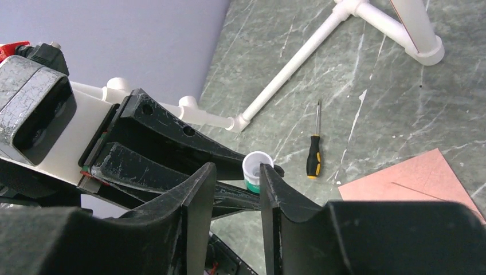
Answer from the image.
distance, fingertips to the envelope = 34.8cm.
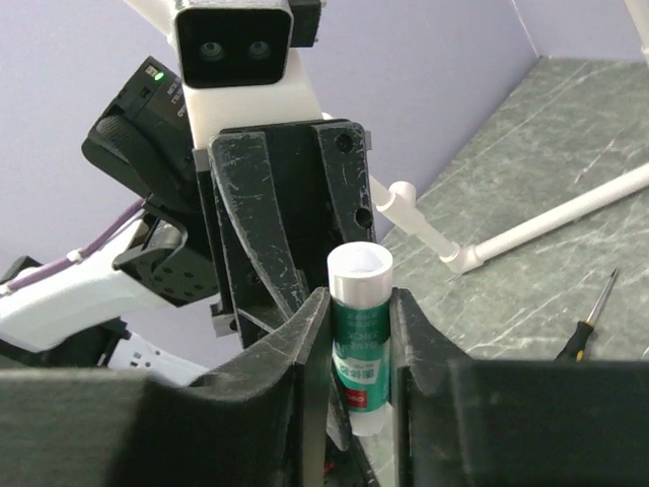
distance, fingertips to the glue stick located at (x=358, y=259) = 2.0cm.
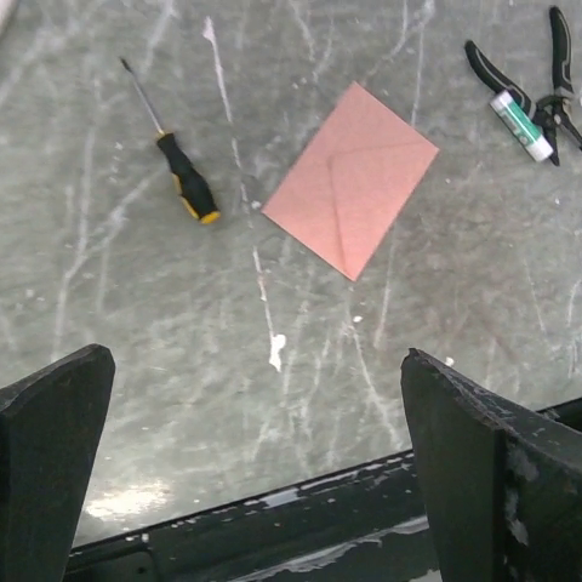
distance, fingertips to the envelope = 36.8cm.
